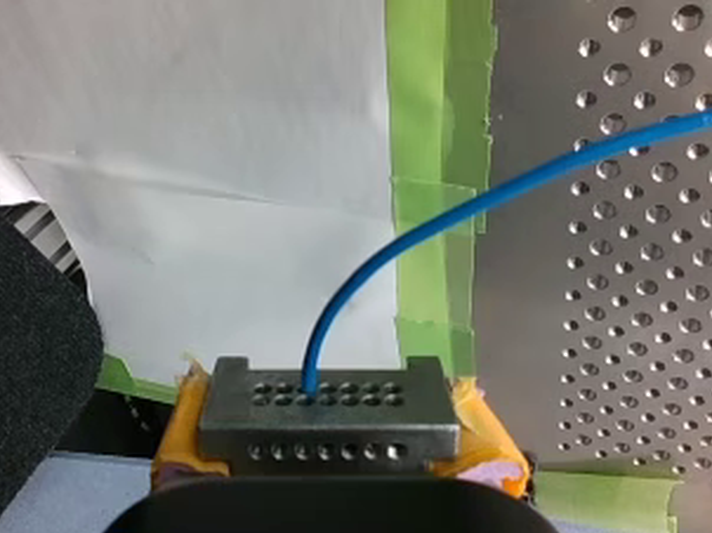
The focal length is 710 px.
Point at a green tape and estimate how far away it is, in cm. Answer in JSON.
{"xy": [618, 503], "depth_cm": 41.2}
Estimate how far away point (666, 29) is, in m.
0.238
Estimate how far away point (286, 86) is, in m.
0.318
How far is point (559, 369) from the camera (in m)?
0.369
